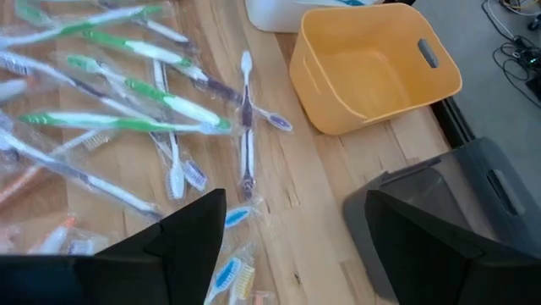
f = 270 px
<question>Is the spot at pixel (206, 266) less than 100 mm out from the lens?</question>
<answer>yep</answer>
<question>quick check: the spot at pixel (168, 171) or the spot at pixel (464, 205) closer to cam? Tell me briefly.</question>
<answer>Closer: the spot at pixel (168, 171)</answer>
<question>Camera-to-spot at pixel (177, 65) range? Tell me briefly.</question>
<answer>Maybe 315 mm.</answer>
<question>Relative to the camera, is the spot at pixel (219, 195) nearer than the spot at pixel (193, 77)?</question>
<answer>yep</answer>
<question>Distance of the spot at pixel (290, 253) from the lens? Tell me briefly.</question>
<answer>Roughly 284 mm.</answer>
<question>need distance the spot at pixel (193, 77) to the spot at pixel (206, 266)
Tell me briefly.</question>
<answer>Looks like 278 mm.</answer>
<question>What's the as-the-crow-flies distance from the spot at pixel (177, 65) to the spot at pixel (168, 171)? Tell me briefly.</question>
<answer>Best guess: 125 mm.</answer>
